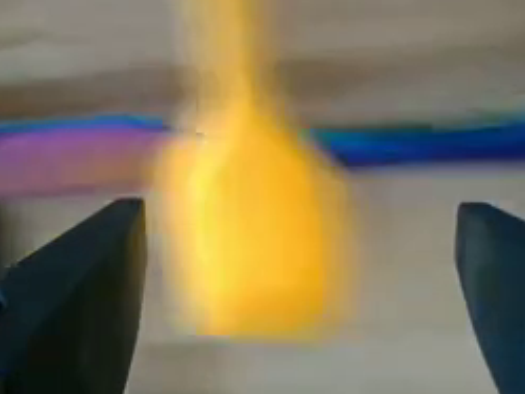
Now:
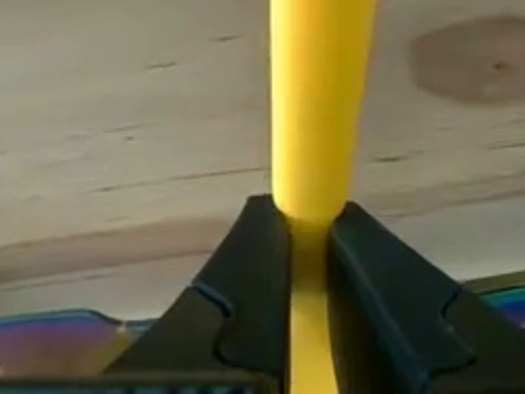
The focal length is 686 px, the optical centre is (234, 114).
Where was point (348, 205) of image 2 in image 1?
on the gripper
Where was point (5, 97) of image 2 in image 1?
out of view
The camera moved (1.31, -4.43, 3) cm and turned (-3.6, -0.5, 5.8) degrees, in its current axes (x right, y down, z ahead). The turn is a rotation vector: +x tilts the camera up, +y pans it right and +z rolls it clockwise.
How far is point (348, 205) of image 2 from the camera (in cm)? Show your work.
Match in image 1: it moves with the camera, so can't triangulate
Depth by eye ≈ 9.7 cm
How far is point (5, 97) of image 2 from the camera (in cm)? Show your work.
Match in image 1: out of view, so can't triangulate
Depth by eye ≈ 11.7 cm
